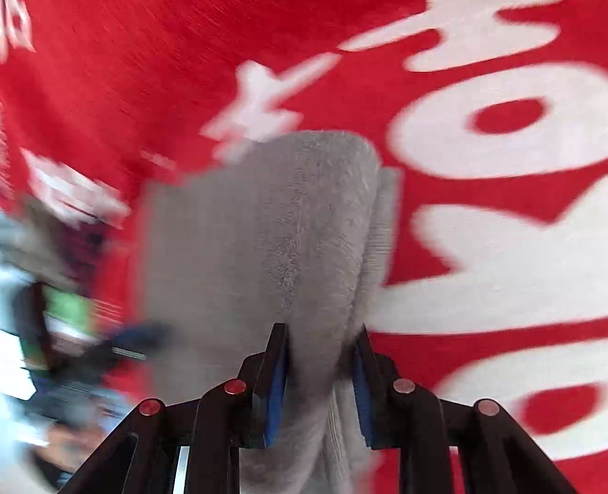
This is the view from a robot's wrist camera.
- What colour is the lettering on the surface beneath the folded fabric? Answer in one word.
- White
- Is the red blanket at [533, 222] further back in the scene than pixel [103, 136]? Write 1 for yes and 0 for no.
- 0
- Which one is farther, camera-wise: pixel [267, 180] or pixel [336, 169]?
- pixel [267, 180]
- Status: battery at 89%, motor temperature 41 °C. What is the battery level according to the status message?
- The battery is at 89%.
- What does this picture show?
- It shows a black gripper with its two fingers on either side of a folded grey cloth, above a red surface printed with big white characters.
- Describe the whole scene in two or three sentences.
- A dark two-fingered gripper is positioned around a folded piece of grey fabric. The fabric lies on a red surface with large white lettering. Along the left side there is a blurry background with various indistinct items.
